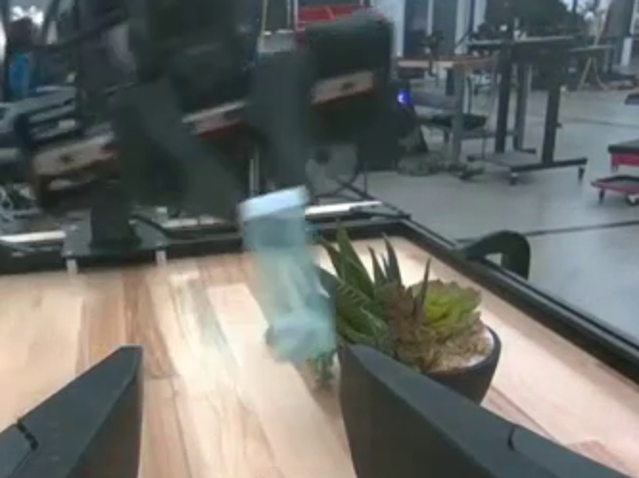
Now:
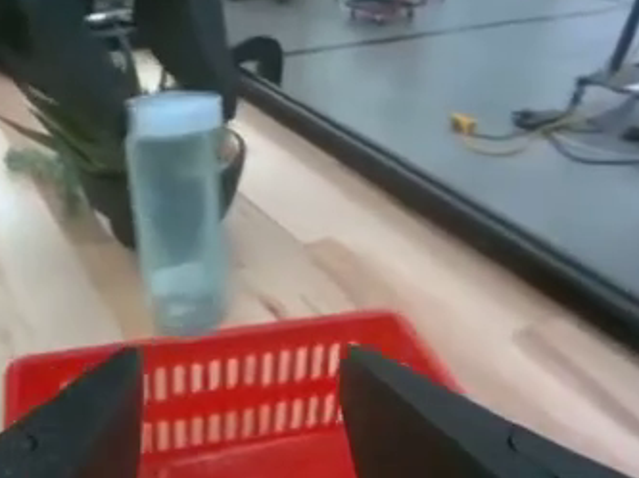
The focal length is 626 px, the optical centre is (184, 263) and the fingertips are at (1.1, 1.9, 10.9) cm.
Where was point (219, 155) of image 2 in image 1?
[472, 347]
